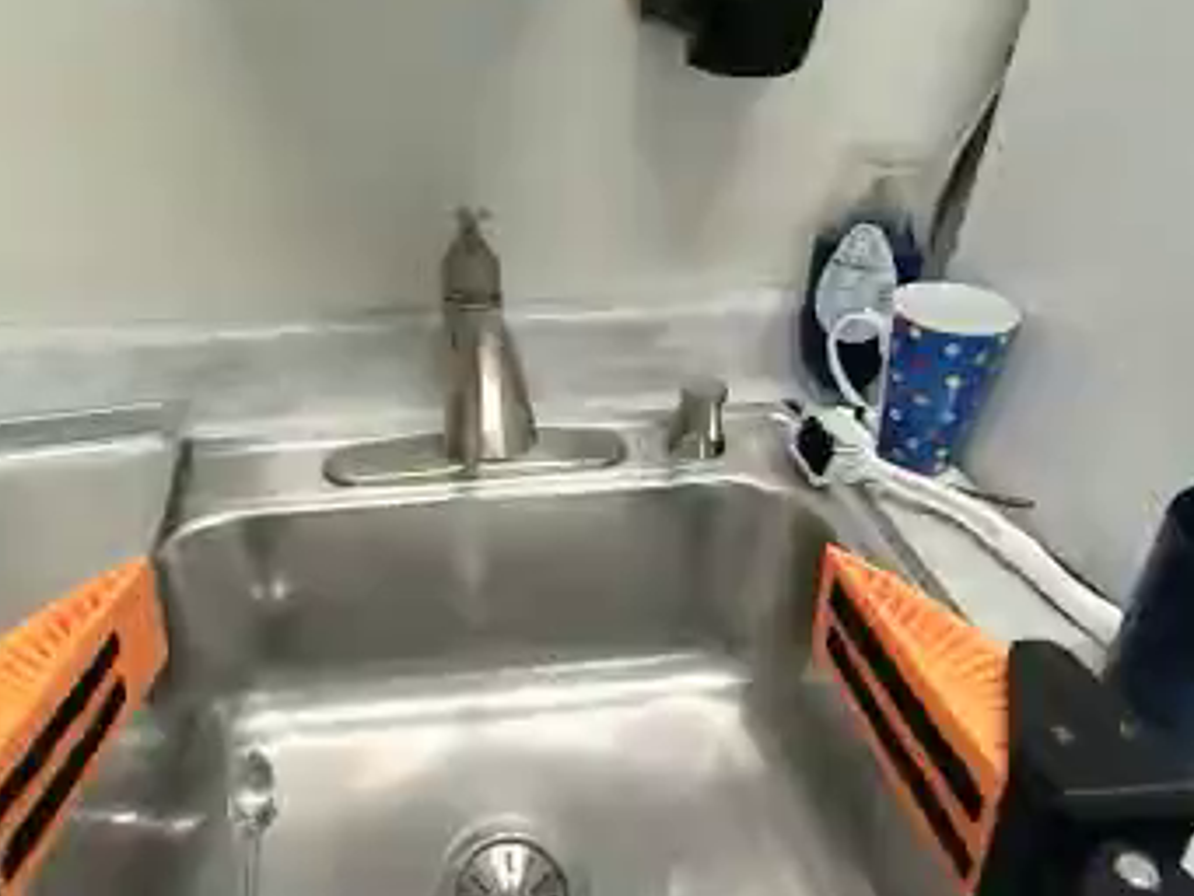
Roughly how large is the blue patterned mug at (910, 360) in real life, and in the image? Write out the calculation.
Actual span ≈ 13.1 cm
Edges: (835, 323), (985, 398)
Span in pixels = √((985 − 835)² + (398 − 323)²) = 168 px
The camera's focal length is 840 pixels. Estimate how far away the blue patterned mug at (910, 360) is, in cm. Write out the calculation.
Distance = focal length × actual span ÷ span in pixels = 840 × 13.1 ÷ 168 = 65.5 cm
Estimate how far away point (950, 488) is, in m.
0.638
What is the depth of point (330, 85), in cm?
65.2
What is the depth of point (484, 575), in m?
0.713
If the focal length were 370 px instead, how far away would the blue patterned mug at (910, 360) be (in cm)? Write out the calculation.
Distance = focal length × actual span ÷ span in pixels = 370 × 13.1 ÷ 168 = 28.9 cm
